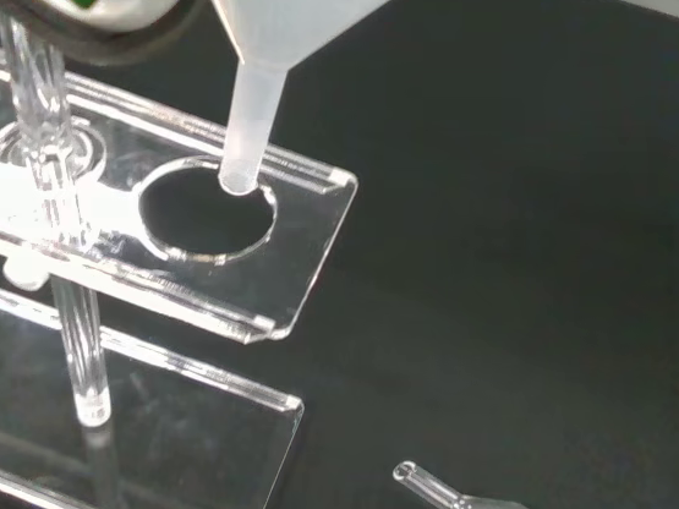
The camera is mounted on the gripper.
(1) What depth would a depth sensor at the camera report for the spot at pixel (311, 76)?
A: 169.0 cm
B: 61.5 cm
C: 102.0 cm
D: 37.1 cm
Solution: B
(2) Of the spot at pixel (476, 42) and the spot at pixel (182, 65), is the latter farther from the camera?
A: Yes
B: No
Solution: B
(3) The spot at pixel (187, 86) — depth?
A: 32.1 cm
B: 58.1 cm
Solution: B
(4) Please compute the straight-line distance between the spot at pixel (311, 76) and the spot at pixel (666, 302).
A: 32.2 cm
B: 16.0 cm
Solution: A
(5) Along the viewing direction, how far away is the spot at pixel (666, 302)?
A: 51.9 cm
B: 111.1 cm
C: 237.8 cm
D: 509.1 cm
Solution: A
